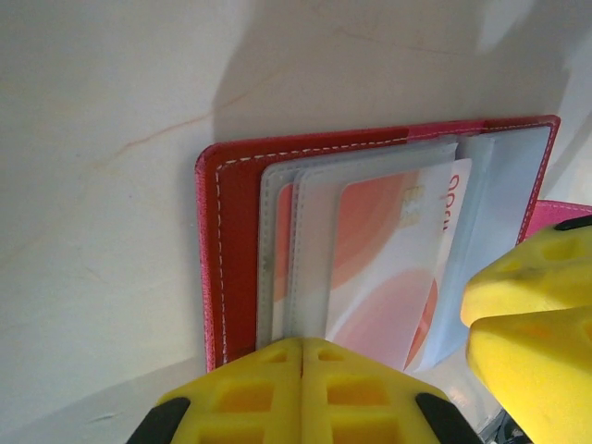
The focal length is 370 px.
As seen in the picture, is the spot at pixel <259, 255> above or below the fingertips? Above
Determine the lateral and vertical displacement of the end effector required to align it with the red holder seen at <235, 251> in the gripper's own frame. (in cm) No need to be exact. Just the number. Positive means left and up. [1, 3]
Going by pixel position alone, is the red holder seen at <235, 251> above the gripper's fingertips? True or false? True
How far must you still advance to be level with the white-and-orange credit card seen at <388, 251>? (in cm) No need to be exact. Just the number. 2
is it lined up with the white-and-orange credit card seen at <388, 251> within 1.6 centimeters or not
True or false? False
